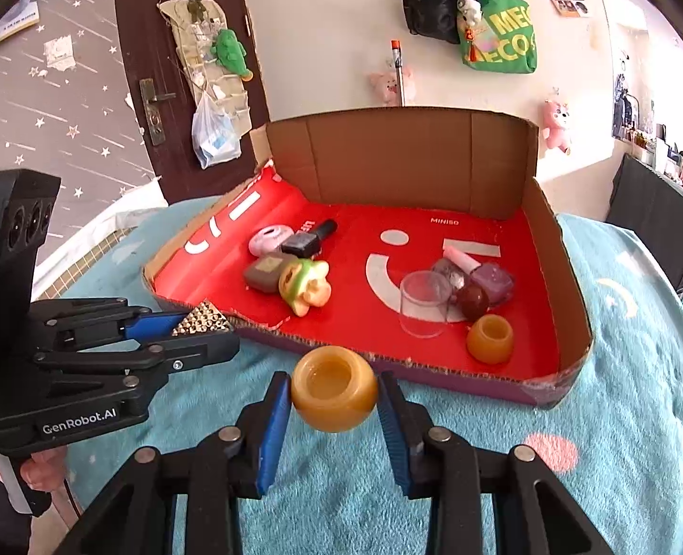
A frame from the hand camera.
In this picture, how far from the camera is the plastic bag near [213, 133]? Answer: approximately 0.926 m
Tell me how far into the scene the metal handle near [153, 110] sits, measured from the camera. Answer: approximately 0.727 m
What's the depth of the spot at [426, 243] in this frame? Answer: approximately 0.318 m
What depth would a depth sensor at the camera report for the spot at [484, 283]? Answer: approximately 0.222 m
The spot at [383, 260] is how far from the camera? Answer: approximately 0.295 m
